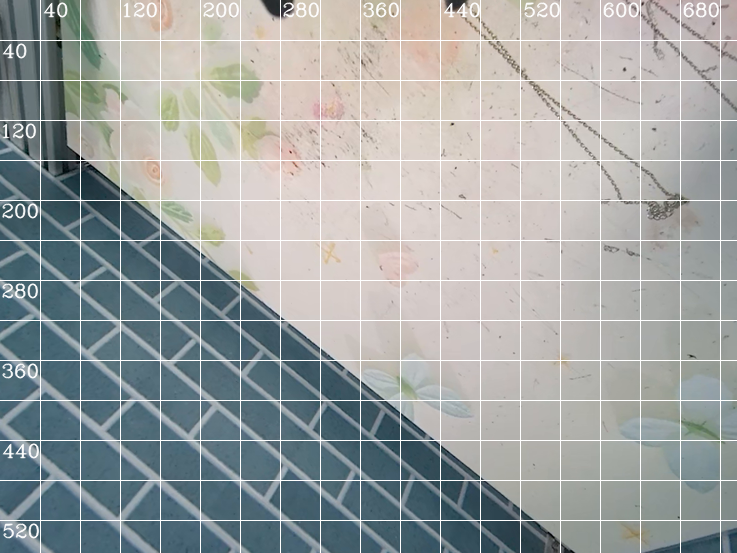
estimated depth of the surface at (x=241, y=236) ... 45.0 cm
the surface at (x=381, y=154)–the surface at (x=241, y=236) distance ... 18.4 cm
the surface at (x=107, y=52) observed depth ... 40.3 cm
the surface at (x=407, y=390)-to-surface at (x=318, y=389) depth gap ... 6.9 cm
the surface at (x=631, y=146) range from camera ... 25.9 cm
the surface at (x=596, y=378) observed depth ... 34.9 cm
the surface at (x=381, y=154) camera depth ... 33.3 cm
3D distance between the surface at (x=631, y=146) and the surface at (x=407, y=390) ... 28.4 cm
